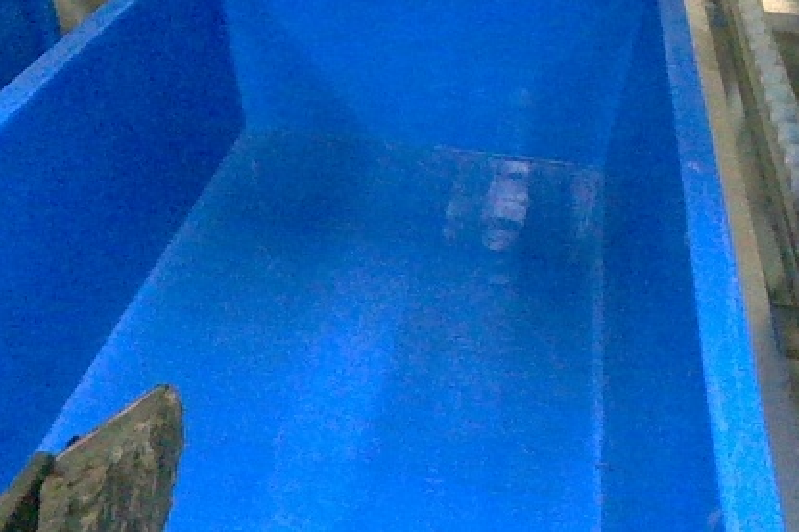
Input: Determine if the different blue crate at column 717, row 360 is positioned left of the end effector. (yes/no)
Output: no
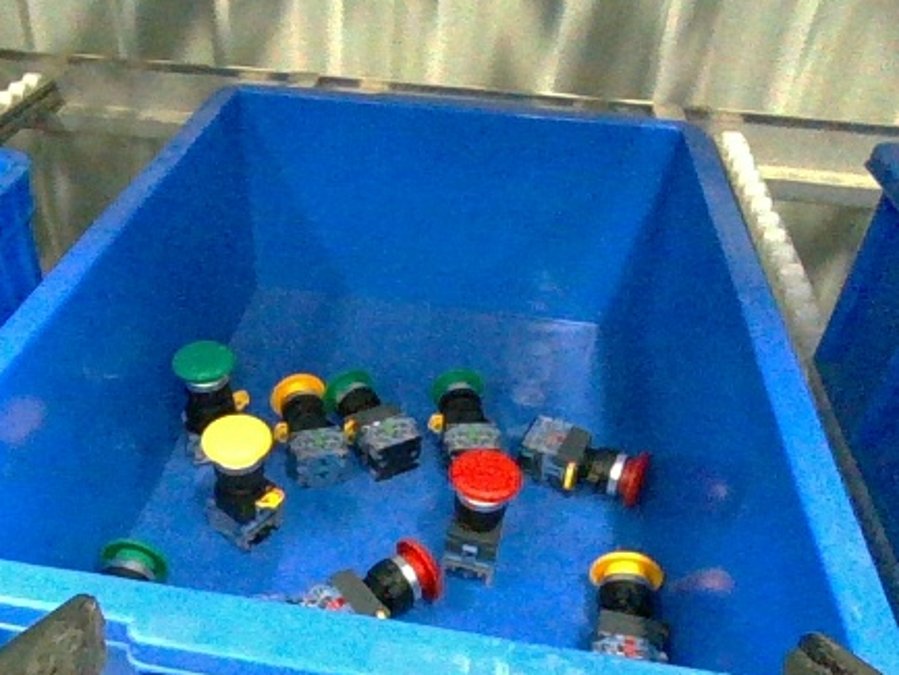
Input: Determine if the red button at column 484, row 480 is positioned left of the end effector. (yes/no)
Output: no
